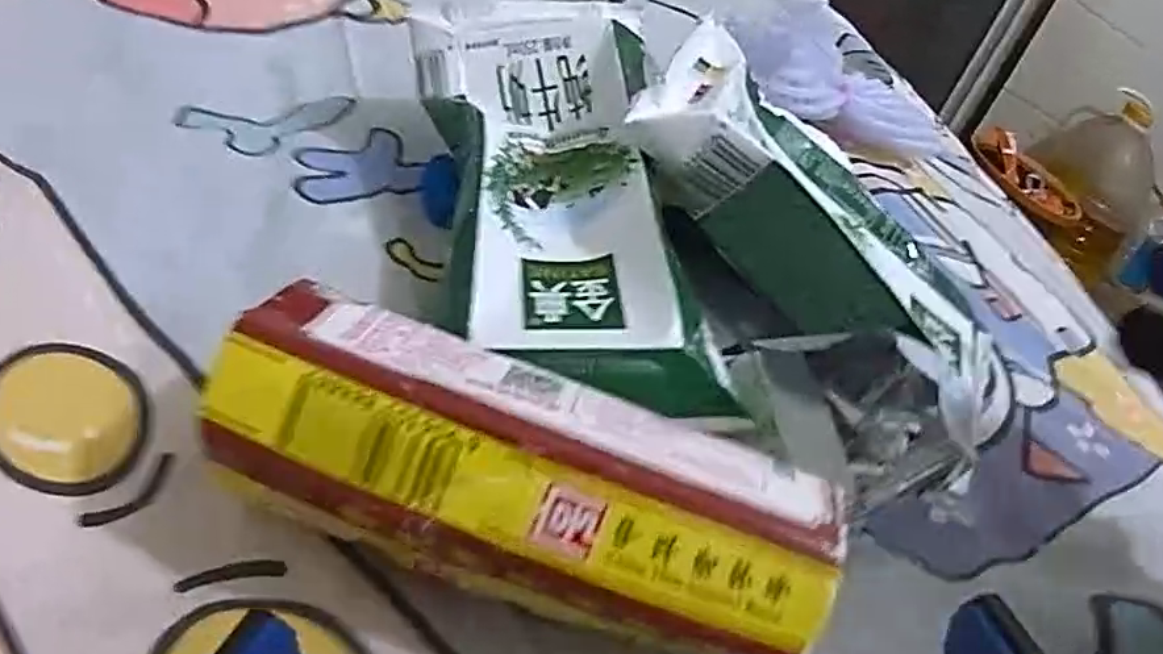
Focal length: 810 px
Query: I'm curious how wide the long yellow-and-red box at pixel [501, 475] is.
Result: about 4.1 cm
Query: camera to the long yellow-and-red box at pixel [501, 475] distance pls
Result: about 13.5 cm
